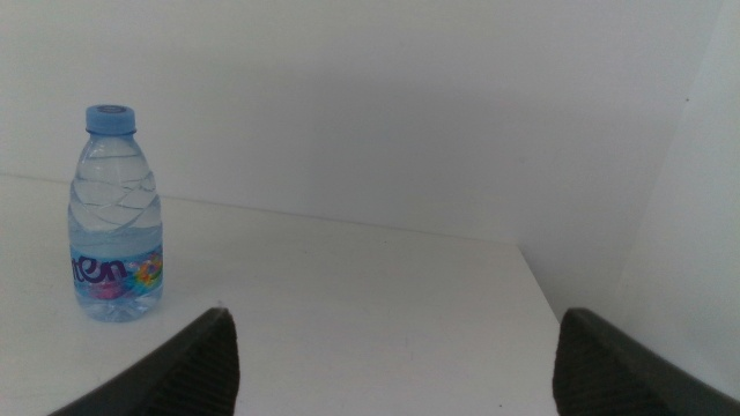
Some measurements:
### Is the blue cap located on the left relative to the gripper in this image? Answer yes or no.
Yes.

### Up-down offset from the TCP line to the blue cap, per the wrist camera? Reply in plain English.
I'd say 0.3cm up.

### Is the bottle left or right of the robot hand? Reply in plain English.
Going by the photo, left.

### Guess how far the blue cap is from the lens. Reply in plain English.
Maybe 36.7cm.

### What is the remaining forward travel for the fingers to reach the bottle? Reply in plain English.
25.2cm.

